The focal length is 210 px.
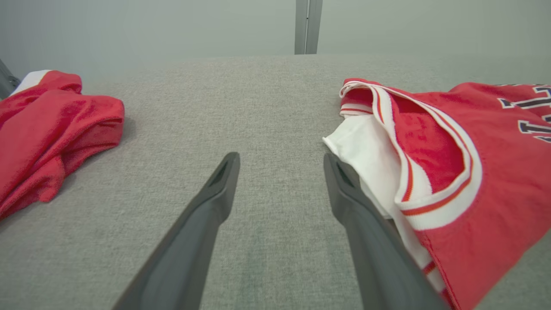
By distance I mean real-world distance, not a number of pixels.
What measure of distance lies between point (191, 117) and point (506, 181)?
281 millimetres

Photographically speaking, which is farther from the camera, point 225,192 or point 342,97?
point 342,97

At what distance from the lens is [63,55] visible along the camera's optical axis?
2.075ft

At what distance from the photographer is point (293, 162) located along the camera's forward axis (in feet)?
0.588

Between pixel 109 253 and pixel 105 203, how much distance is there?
0.139ft

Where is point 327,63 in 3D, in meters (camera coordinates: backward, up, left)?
(-0.324, 0.131, -0.081)

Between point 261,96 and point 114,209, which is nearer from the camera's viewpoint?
point 114,209

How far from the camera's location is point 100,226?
0.477ft

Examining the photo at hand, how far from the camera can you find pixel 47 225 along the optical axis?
146mm

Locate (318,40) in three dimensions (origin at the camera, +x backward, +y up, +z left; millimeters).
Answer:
(-650, 335, -137)

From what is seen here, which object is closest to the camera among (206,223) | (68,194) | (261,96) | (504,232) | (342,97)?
(206,223)

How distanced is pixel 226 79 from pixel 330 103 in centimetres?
14.6

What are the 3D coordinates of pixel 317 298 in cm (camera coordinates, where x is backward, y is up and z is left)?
(-11.8, -8.6, -2.4)

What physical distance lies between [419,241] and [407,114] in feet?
0.404

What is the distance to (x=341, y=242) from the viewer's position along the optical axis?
0.447 ft

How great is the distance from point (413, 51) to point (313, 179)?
0.745m

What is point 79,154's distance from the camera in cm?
18.0

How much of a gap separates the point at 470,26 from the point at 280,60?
0.714m

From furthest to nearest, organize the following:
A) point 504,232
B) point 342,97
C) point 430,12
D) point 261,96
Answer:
1. point 430,12
2. point 261,96
3. point 342,97
4. point 504,232

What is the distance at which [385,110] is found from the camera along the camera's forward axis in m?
0.194

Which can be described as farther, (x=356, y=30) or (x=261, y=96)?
(x=356, y=30)

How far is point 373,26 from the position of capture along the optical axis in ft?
2.044

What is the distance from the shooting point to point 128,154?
192 mm
